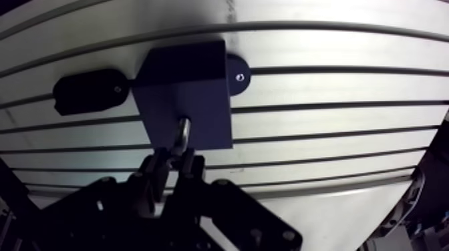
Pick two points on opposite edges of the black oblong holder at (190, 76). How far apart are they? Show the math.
True span ≈ 7.5 cm
Opposite edges: (133, 95), (230, 95)
Apparent span = 230 - 133 = 97 px
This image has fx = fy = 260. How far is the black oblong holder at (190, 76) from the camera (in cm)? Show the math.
Depth = focal length * true span / apparent span = 260 * 7.5 / 97 = 20.1 cm
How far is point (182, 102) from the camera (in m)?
0.197
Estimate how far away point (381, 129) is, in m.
0.314
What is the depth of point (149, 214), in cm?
13.6
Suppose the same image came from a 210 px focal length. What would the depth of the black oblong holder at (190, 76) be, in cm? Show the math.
Depth = focal length * true span / apparent span = 210 * 7.5 / 97 = 16.2 cm
